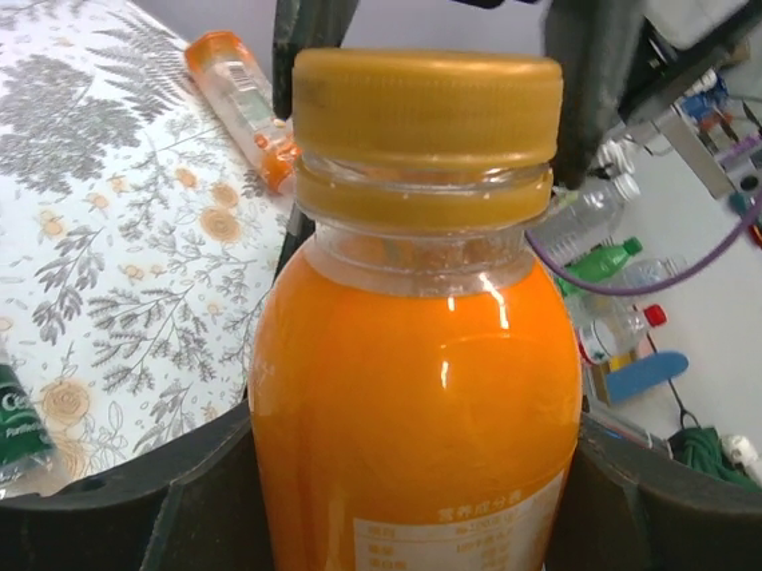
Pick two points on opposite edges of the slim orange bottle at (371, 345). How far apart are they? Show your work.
Actual span ≈ 5.6 cm
Edge pixels: (257, 345), (575, 345)
Span in the image = 575 - 257 = 318 px
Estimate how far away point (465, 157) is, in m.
0.07
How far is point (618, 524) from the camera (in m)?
0.08
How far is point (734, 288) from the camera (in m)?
2.21
